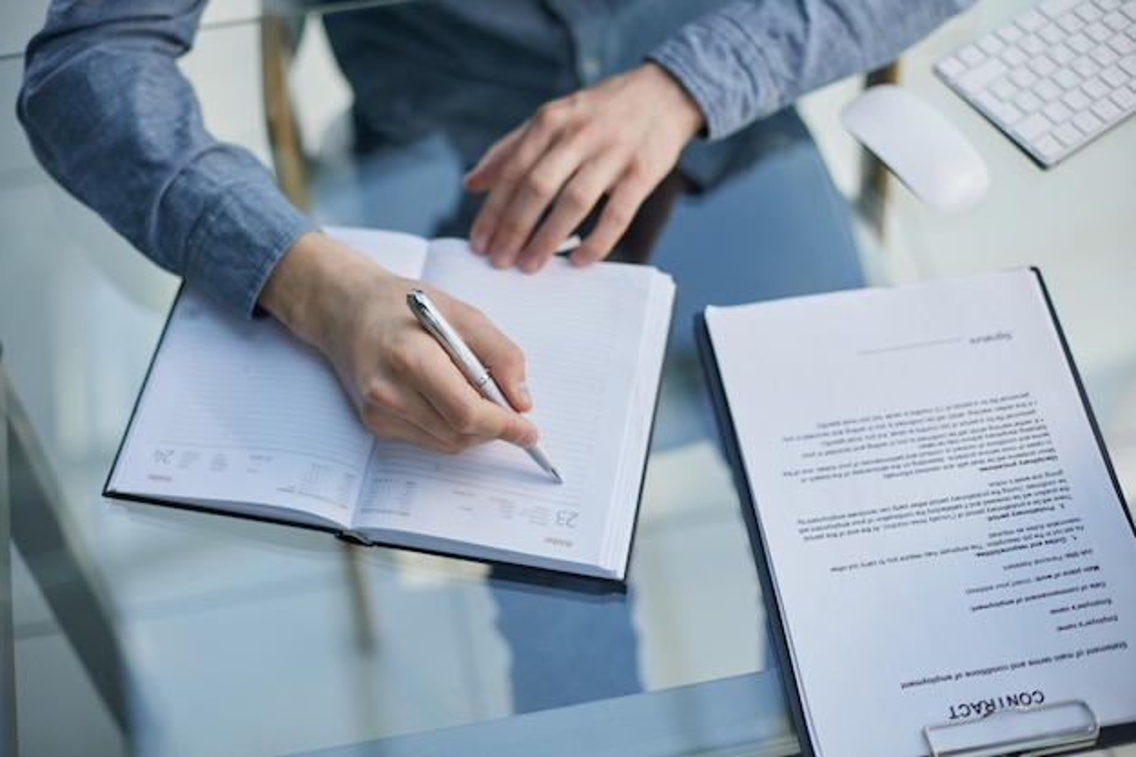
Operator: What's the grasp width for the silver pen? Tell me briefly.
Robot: roughly 1 cm
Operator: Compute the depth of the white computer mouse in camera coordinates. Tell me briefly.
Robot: That's 108 cm.
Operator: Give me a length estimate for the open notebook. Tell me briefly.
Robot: I'd say 29 cm.
